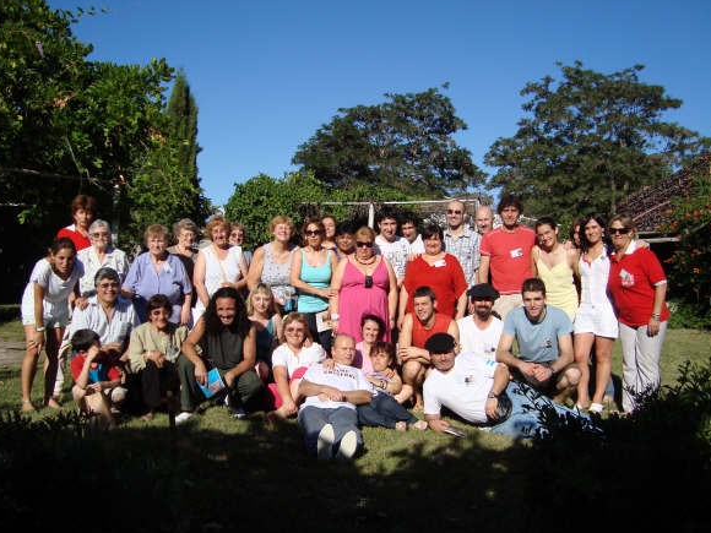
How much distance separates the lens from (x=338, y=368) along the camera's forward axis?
232 inches

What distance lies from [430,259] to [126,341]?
313cm

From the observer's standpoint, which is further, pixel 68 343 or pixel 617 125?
pixel 617 125

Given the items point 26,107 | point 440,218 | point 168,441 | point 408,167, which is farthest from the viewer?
point 408,167

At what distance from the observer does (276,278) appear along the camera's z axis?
725 cm

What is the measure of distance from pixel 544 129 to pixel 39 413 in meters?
39.5

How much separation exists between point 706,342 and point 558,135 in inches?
1206

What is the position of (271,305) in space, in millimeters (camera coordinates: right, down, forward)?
(-879, 410, 6867)

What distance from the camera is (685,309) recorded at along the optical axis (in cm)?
1524

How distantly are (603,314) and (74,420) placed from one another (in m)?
5.17

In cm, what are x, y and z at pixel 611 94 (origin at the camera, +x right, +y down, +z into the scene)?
(1536, -1032, 3956)

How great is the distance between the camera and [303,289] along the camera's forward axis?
7095mm

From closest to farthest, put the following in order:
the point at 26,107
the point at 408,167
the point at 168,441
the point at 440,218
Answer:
the point at 168,441 < the point at 26,107 < the point at 440,218 < the point at 408,167

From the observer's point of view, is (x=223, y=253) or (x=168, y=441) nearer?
(x=168, y=441)

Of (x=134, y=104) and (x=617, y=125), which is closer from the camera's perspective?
(x=134, y=104)

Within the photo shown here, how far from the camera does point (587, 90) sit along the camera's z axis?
1572 inches

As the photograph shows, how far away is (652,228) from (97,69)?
49.1 ft

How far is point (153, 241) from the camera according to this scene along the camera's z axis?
6.64 metres

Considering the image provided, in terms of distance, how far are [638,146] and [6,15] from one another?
38.3 m

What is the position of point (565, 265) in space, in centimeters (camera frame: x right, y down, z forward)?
(214, -1, 669)

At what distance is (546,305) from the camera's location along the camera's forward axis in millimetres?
6383

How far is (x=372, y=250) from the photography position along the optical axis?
6.82m

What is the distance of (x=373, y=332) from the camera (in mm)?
6386
